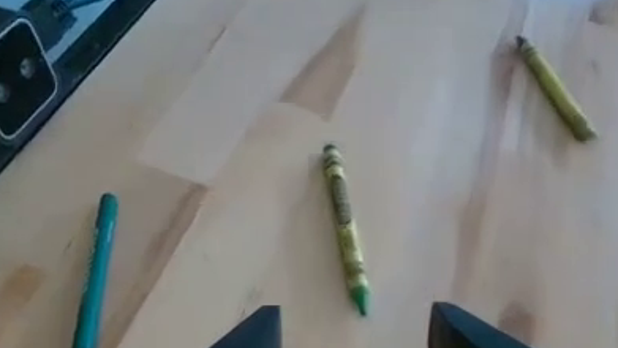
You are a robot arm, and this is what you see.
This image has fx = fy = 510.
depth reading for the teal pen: 21cm
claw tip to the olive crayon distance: 13cm
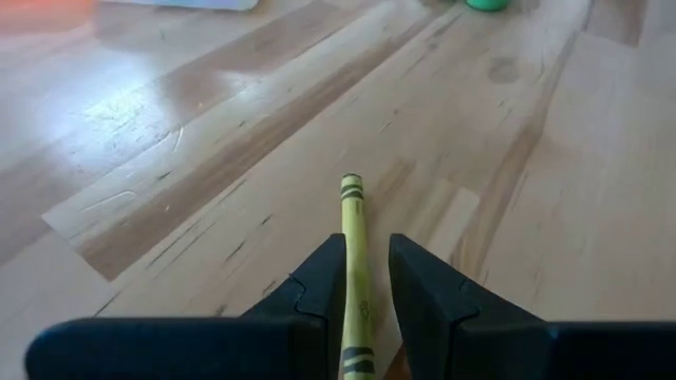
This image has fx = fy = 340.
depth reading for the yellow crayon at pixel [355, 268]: 12cm
